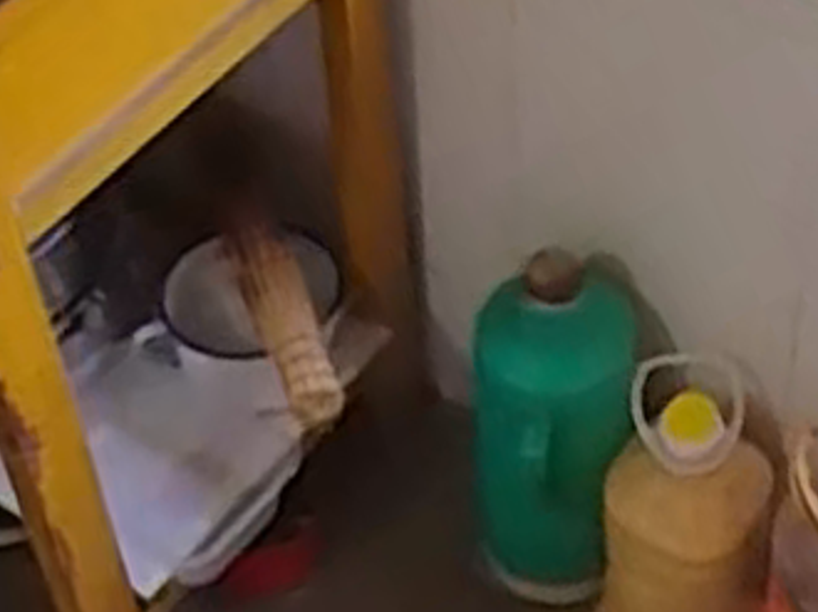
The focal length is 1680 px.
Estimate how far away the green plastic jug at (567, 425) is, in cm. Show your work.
Opposite edges: (565, 250), (522, 597)
True span ≈ 27.0 cm
Span in pixels = √((565 - 522)² + (597 - 250)²) = 350 px
Depth = focal length · true span / span in pixels = 1680 · 27.0 / 350 = 129.6 cm
